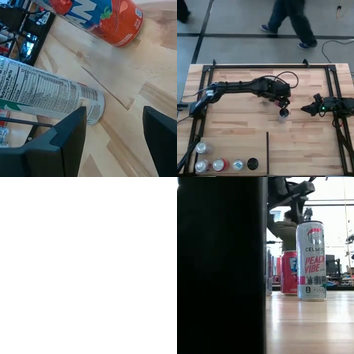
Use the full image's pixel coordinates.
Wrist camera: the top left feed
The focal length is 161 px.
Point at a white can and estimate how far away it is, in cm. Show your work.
Position in the image: (40, 93)
Edge pixels: (33, 115), (44, 71)
Apparent size = sqrt((44 - 33)^2 + (115 - 71)^2) = 45 px
Actual size ≈ 5.4 cm
Distance = focal length * actual size / apparent size = 161 * 5.4 / 45 = 19.3 cm
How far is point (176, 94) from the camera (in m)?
0.163
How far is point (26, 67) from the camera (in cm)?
17.8
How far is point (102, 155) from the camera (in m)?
0.221
